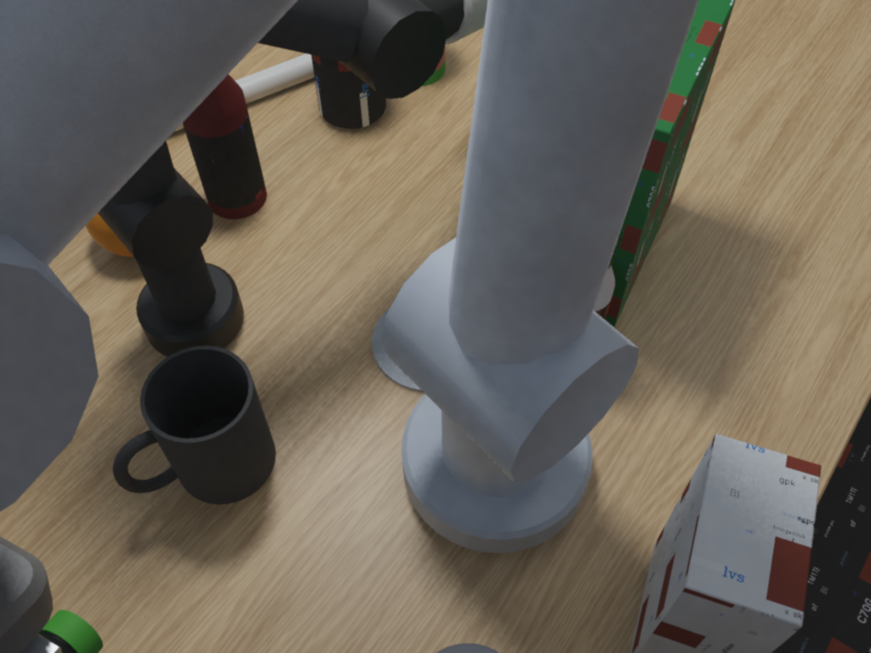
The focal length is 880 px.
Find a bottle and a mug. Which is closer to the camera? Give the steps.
Bottle: pixel (226, 152), depth ≈ 75.8 cm
Mug: pixel (197, 410), depth ≈ 68.1 cm
Comparison: 68.1 < 75.8
Answer: mug
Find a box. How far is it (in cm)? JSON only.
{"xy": [732, 555], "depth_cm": 46.1}
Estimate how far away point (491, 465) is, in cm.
58.9
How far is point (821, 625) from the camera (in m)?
1.429
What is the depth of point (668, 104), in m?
0.585
